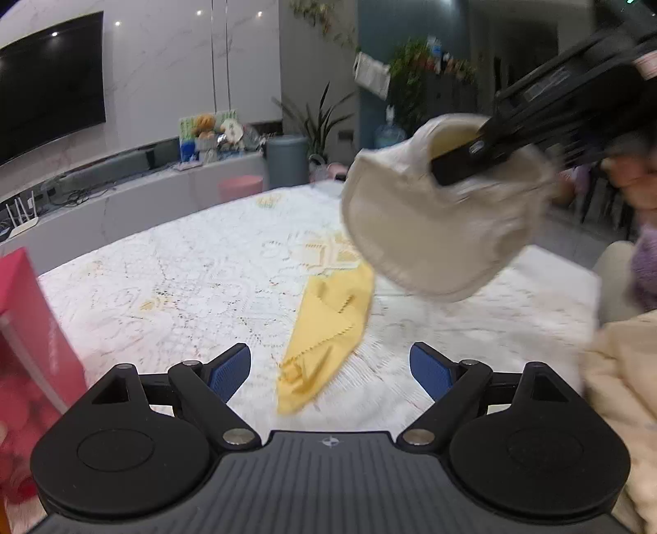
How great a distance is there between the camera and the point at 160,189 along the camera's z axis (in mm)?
1359

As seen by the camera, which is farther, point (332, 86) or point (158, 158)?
point (332, 86)

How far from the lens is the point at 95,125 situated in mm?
1082

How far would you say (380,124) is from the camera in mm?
2468

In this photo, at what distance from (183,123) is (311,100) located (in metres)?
0.952

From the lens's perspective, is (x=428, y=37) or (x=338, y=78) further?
(x=428, y=37)

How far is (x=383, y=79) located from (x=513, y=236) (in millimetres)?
2537

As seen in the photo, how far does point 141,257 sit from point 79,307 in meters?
0.120

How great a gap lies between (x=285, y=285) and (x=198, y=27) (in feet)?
6.226

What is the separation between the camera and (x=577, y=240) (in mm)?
1769

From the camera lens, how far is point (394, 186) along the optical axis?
0.161 m

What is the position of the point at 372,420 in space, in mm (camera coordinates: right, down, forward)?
(25, 84, 166)

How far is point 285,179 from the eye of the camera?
63.87 inches

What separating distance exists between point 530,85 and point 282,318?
234mm

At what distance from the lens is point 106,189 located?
127.4cm

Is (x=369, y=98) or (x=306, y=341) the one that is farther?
(x=369, y=98)

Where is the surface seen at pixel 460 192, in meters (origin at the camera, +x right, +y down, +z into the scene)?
(0.070, -0.045, 0.149)

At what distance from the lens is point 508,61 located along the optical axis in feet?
11.714

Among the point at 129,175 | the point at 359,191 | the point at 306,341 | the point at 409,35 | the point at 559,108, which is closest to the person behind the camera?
the point at 559,108

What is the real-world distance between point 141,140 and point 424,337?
180.9 cm

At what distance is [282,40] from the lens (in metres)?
1.619

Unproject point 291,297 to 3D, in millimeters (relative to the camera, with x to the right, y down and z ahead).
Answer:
(-34, 20, 276)

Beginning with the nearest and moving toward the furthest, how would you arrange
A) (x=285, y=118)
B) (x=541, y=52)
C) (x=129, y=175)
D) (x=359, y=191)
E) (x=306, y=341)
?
1. (x=359, y=191)
2. (x=306, y=341)
3. (x=129, y=175)
4. (x=285, y=118)
5. (x=541, y=52)
